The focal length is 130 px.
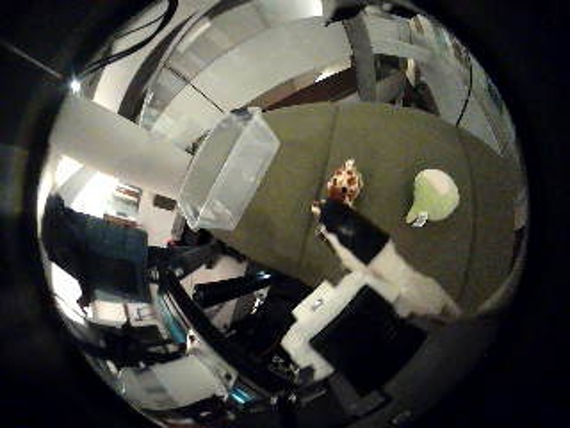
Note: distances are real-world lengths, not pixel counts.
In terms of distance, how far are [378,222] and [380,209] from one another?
36mm

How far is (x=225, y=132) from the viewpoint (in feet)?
1.894

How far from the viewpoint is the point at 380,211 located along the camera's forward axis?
1.058ft

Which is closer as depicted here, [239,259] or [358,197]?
[358,197]

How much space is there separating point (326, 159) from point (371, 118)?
26.6cm

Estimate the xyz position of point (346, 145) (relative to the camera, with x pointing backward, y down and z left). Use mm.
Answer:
(-418, -230, -224)

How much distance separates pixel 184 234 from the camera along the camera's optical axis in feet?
5.140

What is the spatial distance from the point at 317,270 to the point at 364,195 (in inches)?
10.24

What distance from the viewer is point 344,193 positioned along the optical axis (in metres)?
0.315

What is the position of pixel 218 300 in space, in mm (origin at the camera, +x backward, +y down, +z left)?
(-287, 234, 168)

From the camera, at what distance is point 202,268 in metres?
1.422

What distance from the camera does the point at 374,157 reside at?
1.183 ft

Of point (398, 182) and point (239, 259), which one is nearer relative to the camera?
point (398, 182)

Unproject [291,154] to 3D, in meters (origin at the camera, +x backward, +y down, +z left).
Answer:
(-0.510, -0.224, -0.033)

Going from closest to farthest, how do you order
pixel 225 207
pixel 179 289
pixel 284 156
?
pixel 179 289 < pixel 225 207 < pixel 284 156

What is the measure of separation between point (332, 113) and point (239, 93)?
3.992m

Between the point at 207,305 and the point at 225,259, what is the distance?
3.701 feet

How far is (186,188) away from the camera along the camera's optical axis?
1.839ft

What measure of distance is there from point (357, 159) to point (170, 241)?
2.358 m

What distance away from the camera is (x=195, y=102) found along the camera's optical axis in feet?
6.897

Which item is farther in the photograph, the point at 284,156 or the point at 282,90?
the point at 282,90

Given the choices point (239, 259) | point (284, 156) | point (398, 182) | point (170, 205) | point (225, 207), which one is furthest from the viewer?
point (170, 205)

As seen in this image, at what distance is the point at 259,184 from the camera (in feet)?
1.763
